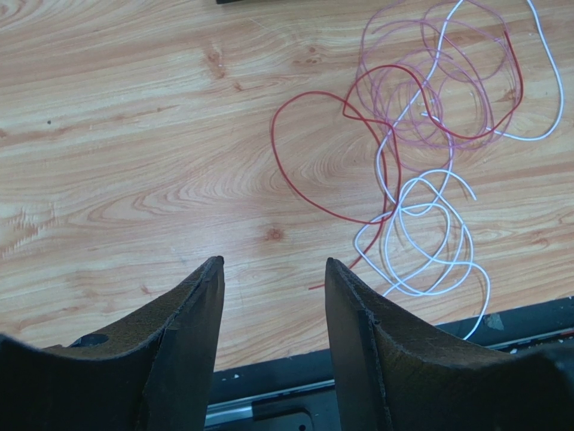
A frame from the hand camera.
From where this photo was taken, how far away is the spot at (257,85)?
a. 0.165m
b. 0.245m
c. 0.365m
c
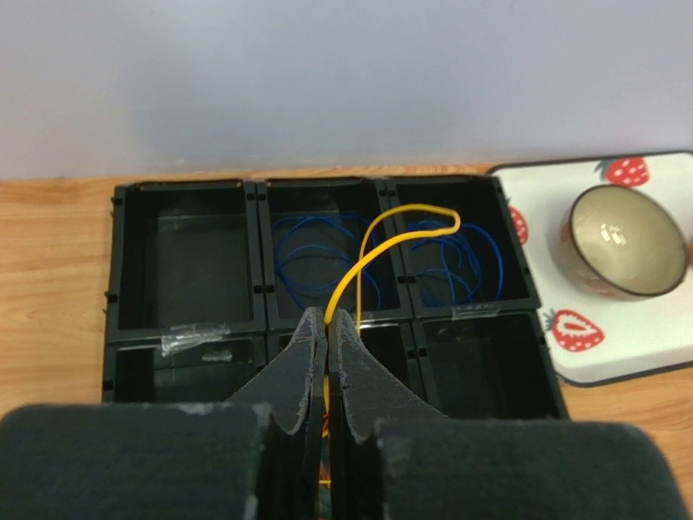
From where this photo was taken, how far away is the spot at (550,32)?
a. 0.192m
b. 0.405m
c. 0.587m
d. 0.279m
b
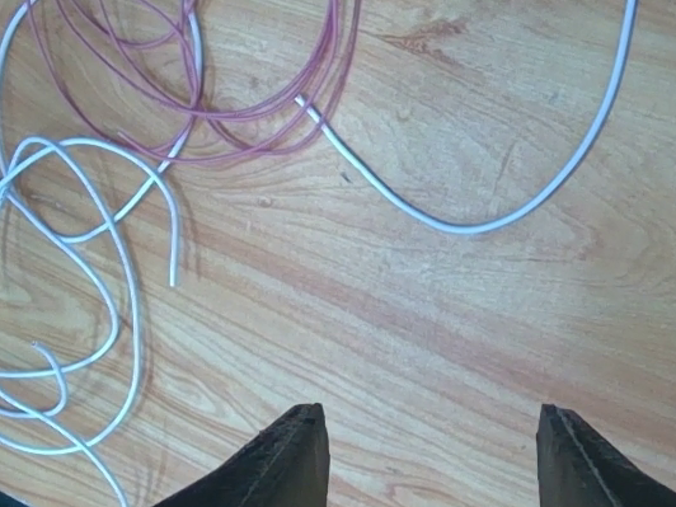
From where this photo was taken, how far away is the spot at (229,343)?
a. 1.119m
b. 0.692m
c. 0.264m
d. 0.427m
c
